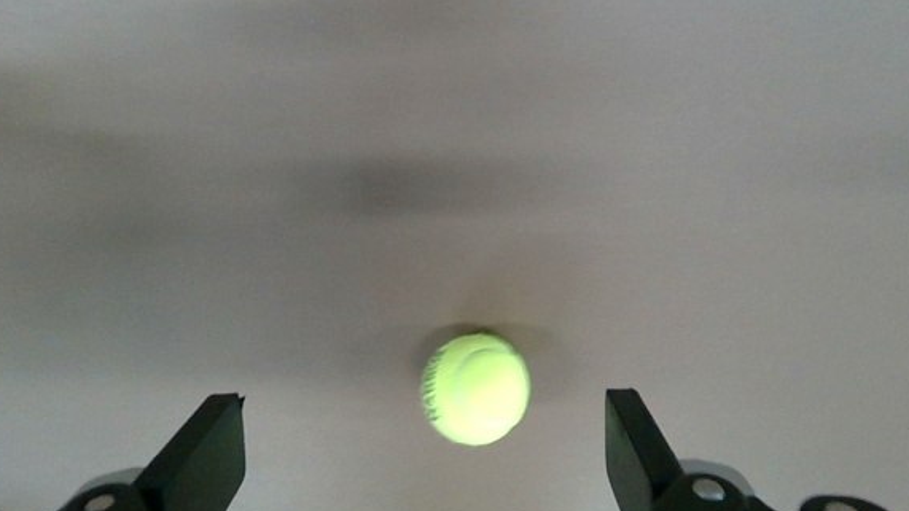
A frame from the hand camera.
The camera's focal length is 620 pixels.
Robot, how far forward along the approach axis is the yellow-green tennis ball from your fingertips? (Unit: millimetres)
The yellow-green tennis ball is 196 mm ahead.

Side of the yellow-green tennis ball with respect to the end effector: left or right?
Right, no doubt.

